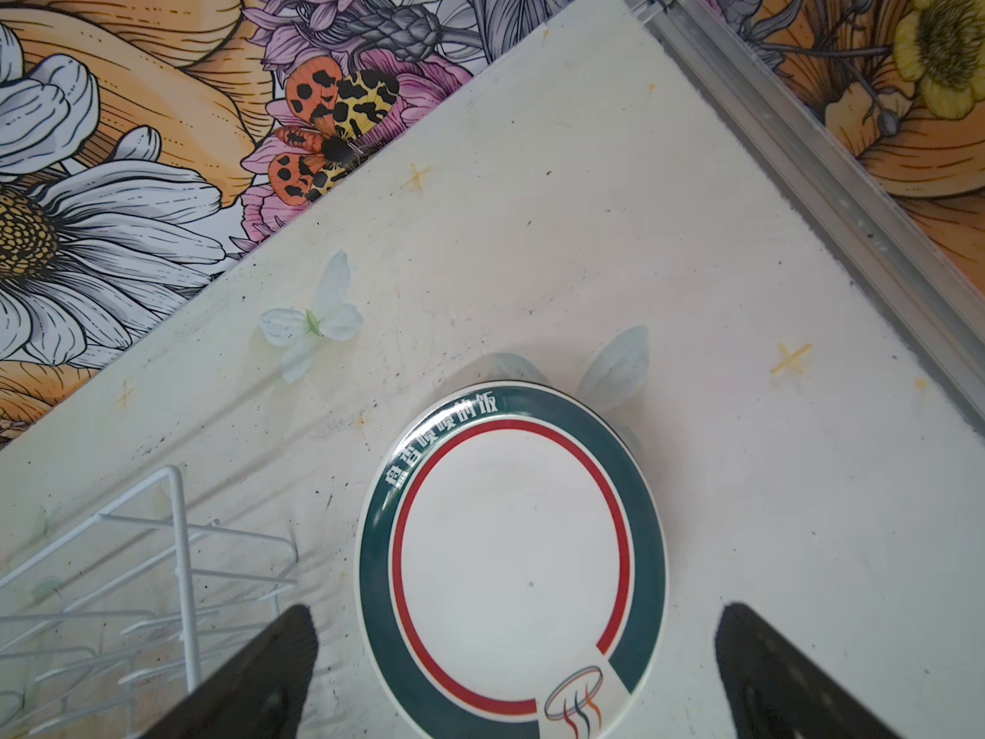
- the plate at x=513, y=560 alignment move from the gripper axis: 0.1 cm to the right / 9.3 cm down
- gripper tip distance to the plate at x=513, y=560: 13.9 cm
